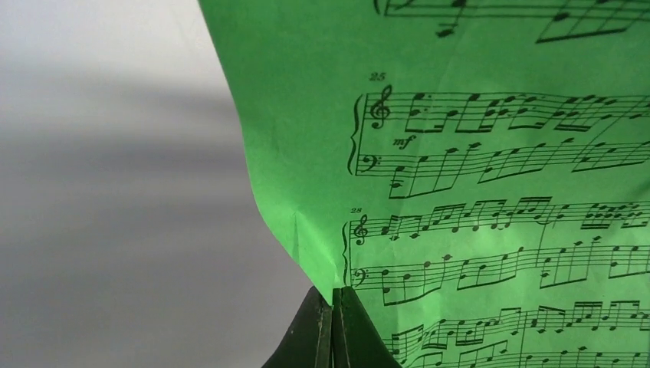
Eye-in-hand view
Camera-wise, the spot at (13, 146) or the spot at (53, 331), which is closer? Reply in plain English.
The spot at (13, 146) is closest.
How far back from the lens is the spot at (108, 328), in m? Reply in plain English.
The spot at (108, 328) sits about 0.415 metres away.
Of the two, the spot at (232, 187) and the spot at (95, 255), which is closest to the camera? Reply in plain English.
the spot at (95, 255)
What's the depth of the spot at (20, 225) in this frame, in m? Reply in plain English.
0.318 metres or so.
From the camera, how far is the spot at (329, 327), in m? Reply in plain English.
It's 0.075 metres away.
